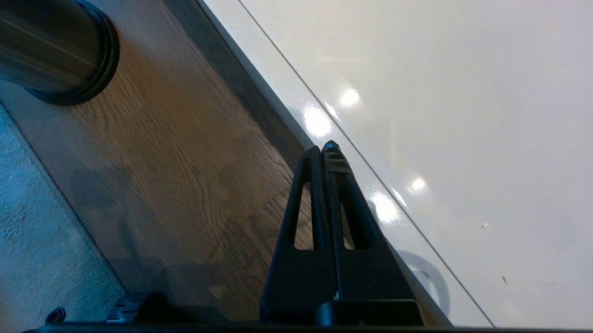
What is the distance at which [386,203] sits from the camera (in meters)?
0.169

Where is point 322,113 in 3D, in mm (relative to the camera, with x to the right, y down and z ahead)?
(16, -33, 181)

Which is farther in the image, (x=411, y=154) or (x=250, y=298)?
(x=250, y=298)

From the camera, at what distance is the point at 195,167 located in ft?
1.980

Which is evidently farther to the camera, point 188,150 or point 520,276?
point 188,150

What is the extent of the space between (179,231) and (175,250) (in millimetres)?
40

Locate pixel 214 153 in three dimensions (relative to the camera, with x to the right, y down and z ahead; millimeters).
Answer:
(-163, -28, 601)

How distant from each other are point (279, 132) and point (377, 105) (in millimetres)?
423

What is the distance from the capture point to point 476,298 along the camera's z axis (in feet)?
0.549

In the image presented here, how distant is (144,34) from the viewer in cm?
62.1

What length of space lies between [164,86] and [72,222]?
341 mm

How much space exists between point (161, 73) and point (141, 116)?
99 millimetres

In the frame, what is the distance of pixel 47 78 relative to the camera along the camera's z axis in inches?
21.56

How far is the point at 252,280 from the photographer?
588 millimetres

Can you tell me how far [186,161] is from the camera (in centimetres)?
60.5

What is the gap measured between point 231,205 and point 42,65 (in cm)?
40.9

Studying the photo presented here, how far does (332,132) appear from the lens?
0.178 m

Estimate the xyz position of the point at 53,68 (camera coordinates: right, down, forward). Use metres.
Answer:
(-0.435, -0.178, 0.531)

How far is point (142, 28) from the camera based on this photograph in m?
0.622

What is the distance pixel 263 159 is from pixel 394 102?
0.430m

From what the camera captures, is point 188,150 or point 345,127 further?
point 188,150
